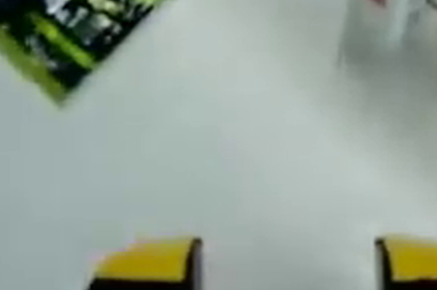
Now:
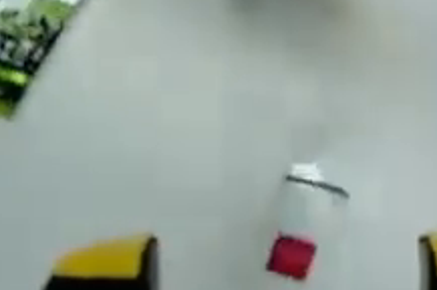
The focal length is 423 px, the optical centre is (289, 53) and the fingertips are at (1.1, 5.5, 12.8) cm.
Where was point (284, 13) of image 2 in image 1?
[401, 84]
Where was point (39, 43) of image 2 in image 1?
[116, 22]
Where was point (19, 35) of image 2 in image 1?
[95, 4]
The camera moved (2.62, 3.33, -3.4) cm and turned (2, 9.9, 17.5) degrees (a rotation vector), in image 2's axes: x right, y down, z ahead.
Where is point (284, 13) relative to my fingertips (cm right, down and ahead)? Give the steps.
Match in image 1: (401, 84)
Lens distortion: small
With the camera's turn undone = (401, 84) rotated by (-2, -9.9, -17.5) degrees = (333, 74)
Disparity in y = 74 - 13 = 61 px
Pixels from centre = 74 - 53 = 21 px
Depth = (focal length * move down - pixels from centre * move ahead) / disparity = (423 * 3.33 - 21 * (-3.4)) / 61 = (1408.59 - (-71.4)) / 61 = 1479.99 / 61 = 24.3 cm
Right of the camera = (x - centre x) * depth / focal length = (284 - 289) * 24.3 / 423 = -0.3 cm
Down from the camera = (y - centre y) * depth / focal length = (13 - 53) * 24.3 / 423 = -2.3 cm
Offset = (right, down, depth) - fingertips = (-0.3, -2.3, 24.3) - (1.1, 5.5, 12.8) = (-1.4, -7.8, 11.5) cm
Is that point where the fingertips would close? no
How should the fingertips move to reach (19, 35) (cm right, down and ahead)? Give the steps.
Match in image 1: (95, 4)
Lens distortion: too large to triangulate
Depth by eye: about 24.8 cm
Right of the camera: about -18.6 cm
Down from the camera: about -1.3 cm
Offset = (right, down, depth) - fingertips = (-18.6, -1.3, 24.8) - (1.1, 5.5, 12.8) = (-19.7, -6.8, 12.0) cm
Is that point where the fingertips would close? no
